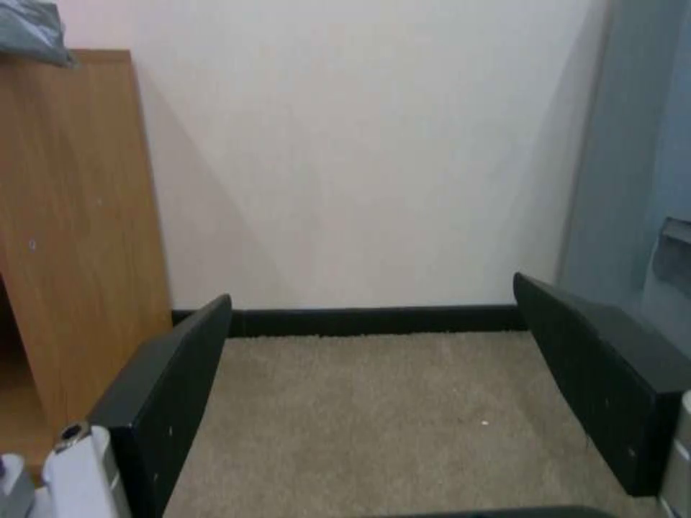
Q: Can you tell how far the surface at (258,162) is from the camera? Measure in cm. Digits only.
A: 66.8
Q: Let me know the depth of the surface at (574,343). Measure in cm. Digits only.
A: 9.4
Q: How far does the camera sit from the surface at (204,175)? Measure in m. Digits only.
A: 0.669
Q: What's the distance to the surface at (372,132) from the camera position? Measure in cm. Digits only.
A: 66.2
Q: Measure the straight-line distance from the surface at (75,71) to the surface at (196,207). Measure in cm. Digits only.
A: 26.0
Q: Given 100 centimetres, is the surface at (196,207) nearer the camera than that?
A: Yep.
